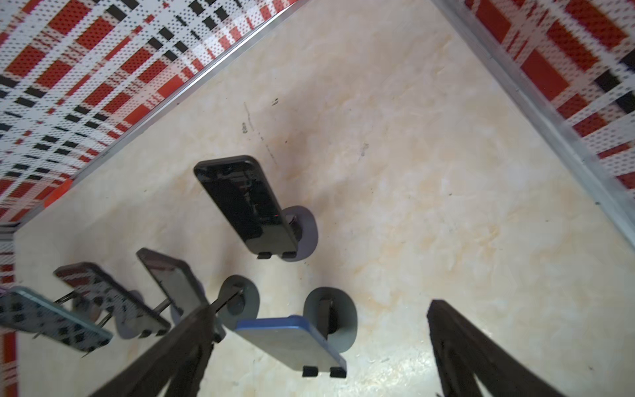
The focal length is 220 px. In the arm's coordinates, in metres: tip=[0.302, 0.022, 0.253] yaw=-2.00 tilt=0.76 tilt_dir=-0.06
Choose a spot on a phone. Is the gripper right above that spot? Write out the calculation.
Phone: at (232, 179)
Going straight down, the gripper lands at: (374, 270)
Error right in the image ≈ -0.118 m
Error up in the image ≈ 0.092 m
Image right, in the arm's axes = (cos(yaw), sin(yaw)) = (cos(-2.00), sin(-2.00)) = (-0.416, -0.909)
Image up, in the arm's axes = (-sin(yaw), cos(yaw)) = (0.909, -0.416)
Move = error right * image right + error up * image up = -0.118 * (-0.416, -0.909) + 0.092 * (0.909, -0.416) = (0.133, 0.069) m
New position = tip + move = (0.302, 0.022) + (0.133, 0.069) = (0.435, 0.091) m
Length of the move = sqrt(0.133^2 + 0.069^2) = 0.150 m
Lined up (within 0.02 m)? 0.150 >= 0.02, so no
